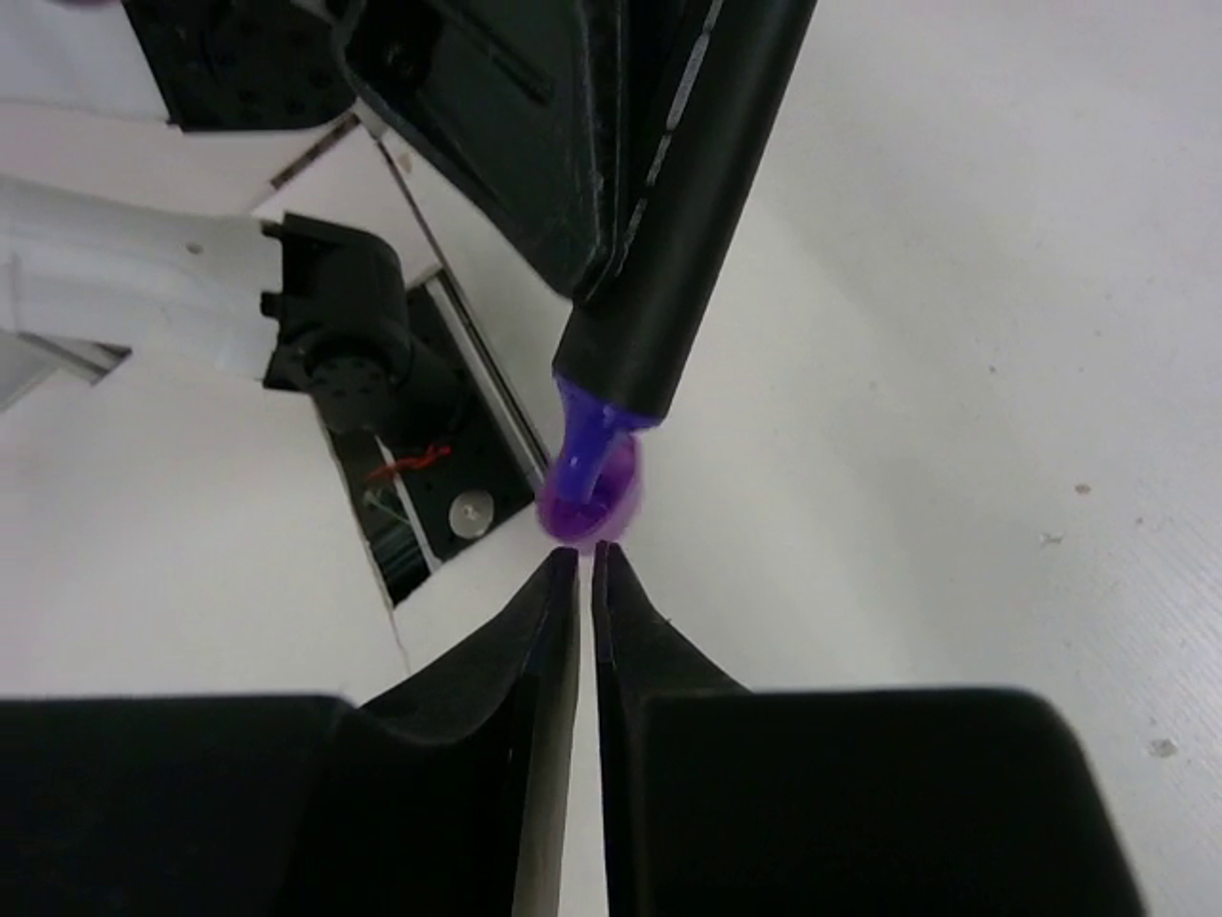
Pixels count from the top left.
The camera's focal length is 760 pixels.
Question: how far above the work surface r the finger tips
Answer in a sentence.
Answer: I'd estimate 23.5cm.

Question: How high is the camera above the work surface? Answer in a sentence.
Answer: The camera is at 36.9cm.

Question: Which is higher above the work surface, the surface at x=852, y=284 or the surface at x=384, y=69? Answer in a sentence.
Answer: The surface at x=384, y=69 is higher.

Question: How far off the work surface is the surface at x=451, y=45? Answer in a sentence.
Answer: It's 27.9cm up.

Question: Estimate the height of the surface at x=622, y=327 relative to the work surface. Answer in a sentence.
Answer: Its height is 26.9cm.

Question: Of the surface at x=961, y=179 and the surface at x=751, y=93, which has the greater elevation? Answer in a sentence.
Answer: The surface at x=751, y=93 is higher.

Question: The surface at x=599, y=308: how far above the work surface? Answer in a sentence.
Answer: It's 26.9cm up.

